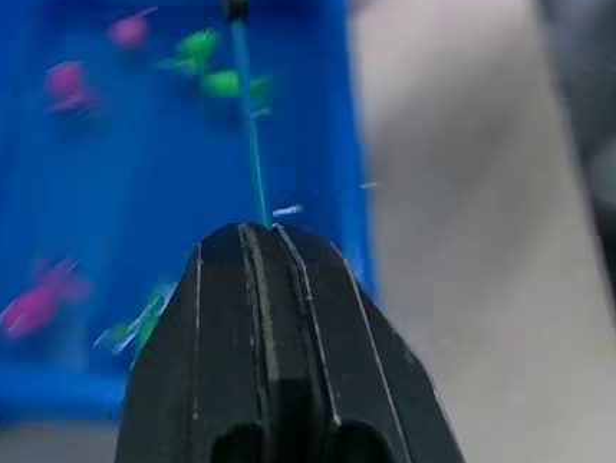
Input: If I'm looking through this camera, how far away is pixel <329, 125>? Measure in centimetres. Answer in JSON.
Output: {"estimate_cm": 27}
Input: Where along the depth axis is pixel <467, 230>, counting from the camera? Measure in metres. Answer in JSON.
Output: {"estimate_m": 0.30}
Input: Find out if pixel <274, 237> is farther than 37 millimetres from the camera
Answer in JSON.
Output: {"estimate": true}
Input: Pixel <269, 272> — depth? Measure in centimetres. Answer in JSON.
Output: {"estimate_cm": 7}
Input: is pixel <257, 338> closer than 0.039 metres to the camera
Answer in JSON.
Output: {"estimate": false}
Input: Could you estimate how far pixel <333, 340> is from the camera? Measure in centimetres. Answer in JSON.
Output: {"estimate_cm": 6}
